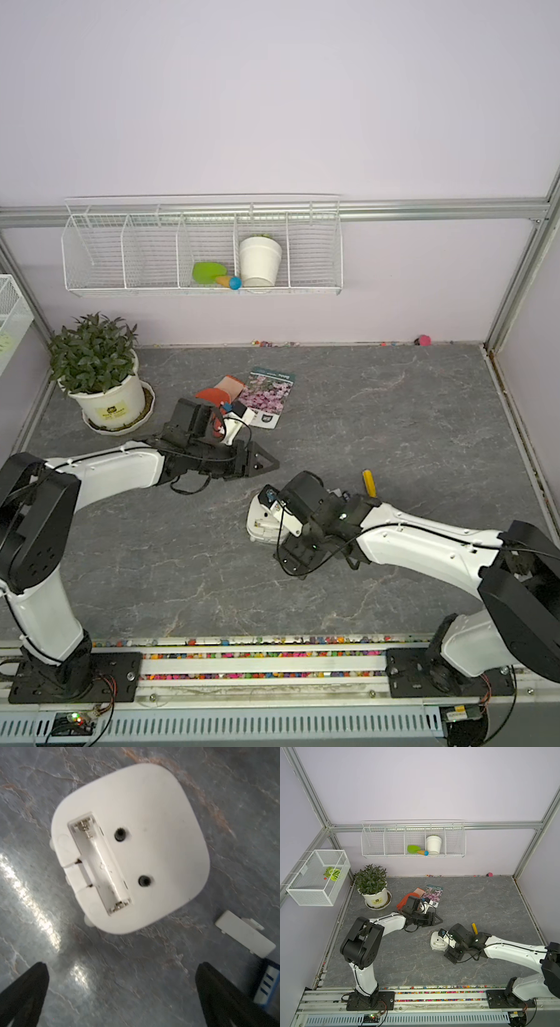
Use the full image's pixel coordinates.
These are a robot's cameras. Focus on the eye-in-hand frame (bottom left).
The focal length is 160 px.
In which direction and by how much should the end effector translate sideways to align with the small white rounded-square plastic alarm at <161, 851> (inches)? 1.0 to the right
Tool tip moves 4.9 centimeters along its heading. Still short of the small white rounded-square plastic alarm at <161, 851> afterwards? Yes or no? No
